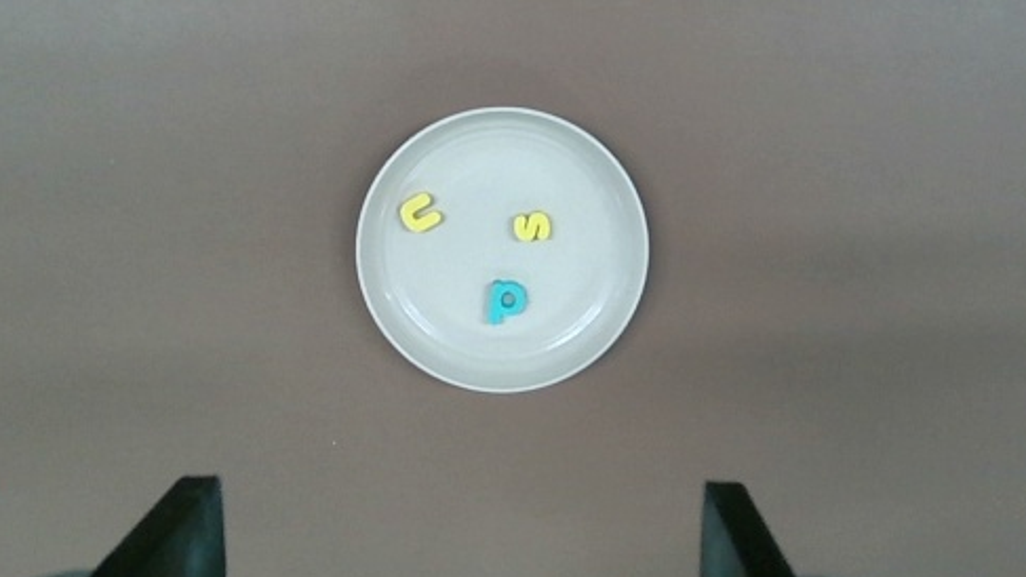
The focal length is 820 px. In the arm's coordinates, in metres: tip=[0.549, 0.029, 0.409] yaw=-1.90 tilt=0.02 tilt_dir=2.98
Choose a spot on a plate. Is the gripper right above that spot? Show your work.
Plate: at (502, 243)
Spot straight below the gripper: (500, 210)
Error right in the image: about 0.001 m
Error up in the image: about -0.023 m
Image right, in the arm's axes = (cos(yaw), sin(yaw)) = (cos(-1.90), sin(-1.90)) = (-0.323, -0.946)
Image up, in the arm's axes = (-sin(yaw), cos(yaw)) = (0.946, -0.323)
Move = error right * image right + error up * image up = 0.001 * (-0.323, -0.946) + (-0.023) * (0.946, -0.323) = (-0.022, 0.006) m
New position = tip + move = (0.549, 0.029) + (-0.022, 0.006) = (0.527, 0.035) m
Length of the move = sqrt((-0.022)^2 + 0.006^2) = 0.023 m
Lined up (within 0.02 m)? 0.023 >= 0.02, so no
